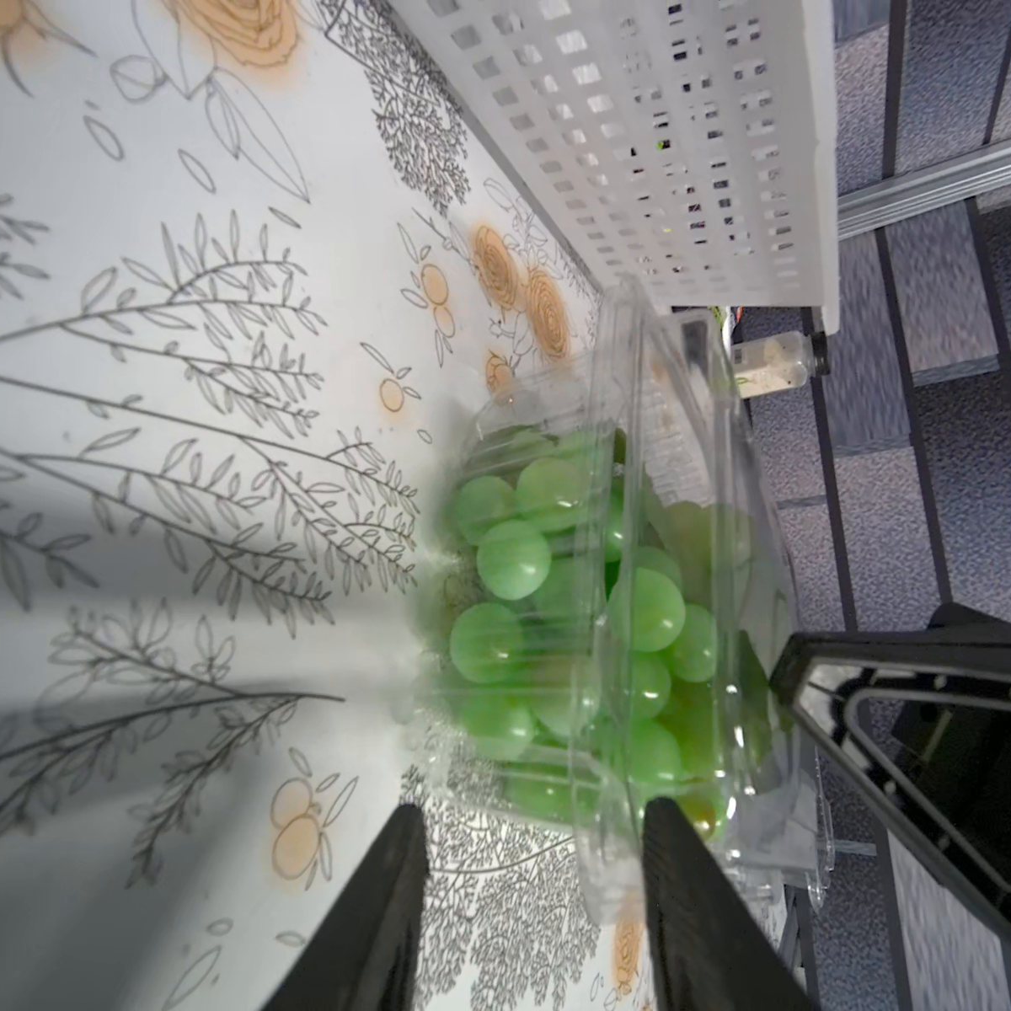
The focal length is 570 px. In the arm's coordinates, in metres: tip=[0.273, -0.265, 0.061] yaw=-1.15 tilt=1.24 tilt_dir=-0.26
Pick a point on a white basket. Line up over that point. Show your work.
White basket: pixel (655, 110)
Where the gripper would land: (340, 808)
Error right in the image ~ 0.028 m
Error up in the image ~ 0.173 m
Image right, in the arm's axes = (cos(yaw), sin(yaw)) = (cos(-1.15), sin(-1.15)) = (0.408, -0.913)
Image up, in the arm's axes = (-sin(yaw), cos(yaw)) = (0.913, 0.408)
Move = error right * image right + error up * image up = 0.028 * (0.408, -0.913) + 0.173 * (0.913, 0.408) = (0.169, 0.045) m
Target = tip + move = (0.273, -0.265) + (0.169, 0.045) = (0.442, -0.220) m
Length of the move = sqrt(0.169**2 + 0.045**2) = 0.175 m
Already lined up (within 0.02 m)? 0.175 >= 0.02, so no
